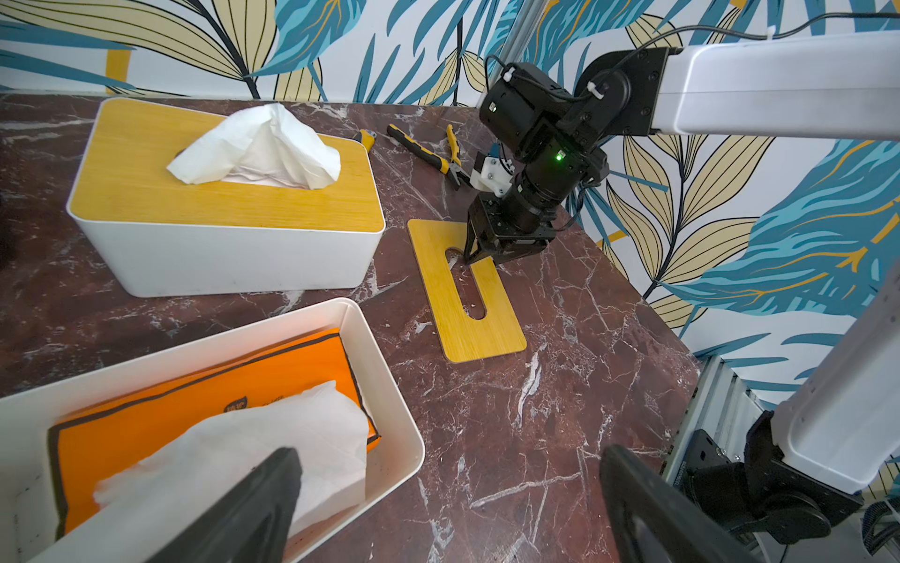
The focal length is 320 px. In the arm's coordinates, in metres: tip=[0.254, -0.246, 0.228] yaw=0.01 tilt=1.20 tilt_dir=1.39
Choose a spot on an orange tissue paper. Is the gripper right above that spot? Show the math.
Orange tissue paper: pixel (195, 399)
Where the gripper would land: (354, 508)
Offset right in the picture ≈ -0.104 m
Offset up in the picture ≈ 0.047 m
Picture right, in the arm's axes = (cos(yaw), sin(yaw)) = (cos(0.01), sin(0.01)) = (1.000, 0.010)
Picture up, in the arm's axes = (-sin(yaw), cos(yaw)) = (-0.010, 1.000)
Move = offset right × picture right + offset up × picture up = -0.104 × (1.000, 0.010) + 0.047 × (-0.010, 1.000) = (-0.104, 0.046) m
Goal = tip + move = (0.254, -0.246) + (-0.104, 0.046) = (0.150, -0.200) m
Distance to move = √((-0.104)² + 0.046²) = 0.114 m
Lined up (within 0.02 m)? 0.114 ≥ 0.02, so no
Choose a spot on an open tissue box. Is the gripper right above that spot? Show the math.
Open tissue box: pixel (390, 385)
Where the gripper would land: (354, 508)
Offset right in the picture ≈ 0.010 m
Offset up in the picture ≈ 0.068 m
Picture right, in the arm's axes = (cos(yaw), sin(yaw)) = (cos(0.01), sin(0.01)) = (1.000, 0.010)
Picture up, in the arm's axes = (-sin(yaw), cos(yaw)) = (-0.010, 1.000)
Move = offset right × picture right + offset up × picture up = 0.010 × (1.000, 0.010) + 0.068 × (-0.010, 1.000) = (0.009, 0.068) m
Goal = tip + move = (0.254, -0.246) + (0.009, 0.068) = (0.263, -0.178) m
Distance to move = √(0.009² + 0.068²) = 0.069 m
Lined up (within 0.02 m)? 0.069 ≥ 0.02, so no
